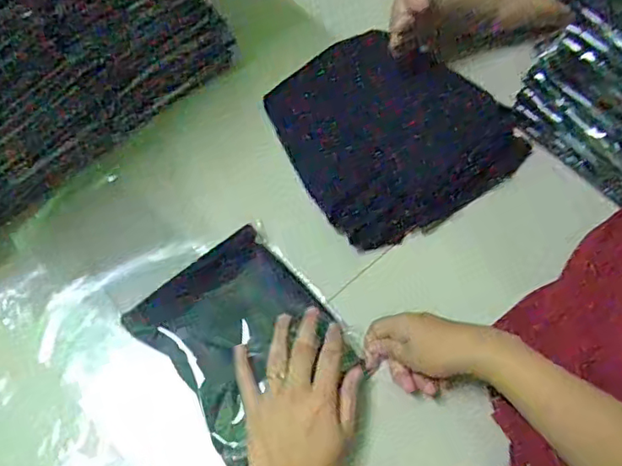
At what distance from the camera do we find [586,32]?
1.532 feet

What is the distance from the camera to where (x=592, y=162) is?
0.558 metres

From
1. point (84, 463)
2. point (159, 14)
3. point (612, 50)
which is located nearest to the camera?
point (612, 50)

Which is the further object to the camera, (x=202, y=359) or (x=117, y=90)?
(x=117, y=90)

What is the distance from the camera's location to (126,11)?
550mm

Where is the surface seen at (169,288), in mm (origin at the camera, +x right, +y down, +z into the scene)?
(-132, 52, 537)

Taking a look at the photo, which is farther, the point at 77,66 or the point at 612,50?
the point at 77,66

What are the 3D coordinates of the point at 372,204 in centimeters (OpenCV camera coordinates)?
(6.2, -2.9, 57.2)

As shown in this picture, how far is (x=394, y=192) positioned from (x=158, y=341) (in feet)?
0.872

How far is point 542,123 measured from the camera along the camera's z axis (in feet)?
1.914

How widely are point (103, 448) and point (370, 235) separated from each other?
317mm

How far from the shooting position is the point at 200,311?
52.9cm

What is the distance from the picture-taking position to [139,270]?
0.585m

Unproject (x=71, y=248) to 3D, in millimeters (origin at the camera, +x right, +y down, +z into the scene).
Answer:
(-246, 16, 595)

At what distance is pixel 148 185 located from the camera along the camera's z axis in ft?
2.011

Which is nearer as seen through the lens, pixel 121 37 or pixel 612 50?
pixel 612 50

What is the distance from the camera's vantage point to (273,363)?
48.2 cm

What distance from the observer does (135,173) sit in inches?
24.00

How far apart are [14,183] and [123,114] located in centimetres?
12.5

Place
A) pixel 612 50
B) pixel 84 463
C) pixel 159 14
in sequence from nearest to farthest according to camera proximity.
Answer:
pixel 612 50 → pixel 84 463 → pixel 159 14

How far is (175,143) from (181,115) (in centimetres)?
3.3

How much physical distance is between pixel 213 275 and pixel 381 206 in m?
0.177

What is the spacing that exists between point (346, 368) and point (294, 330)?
56 millimetres
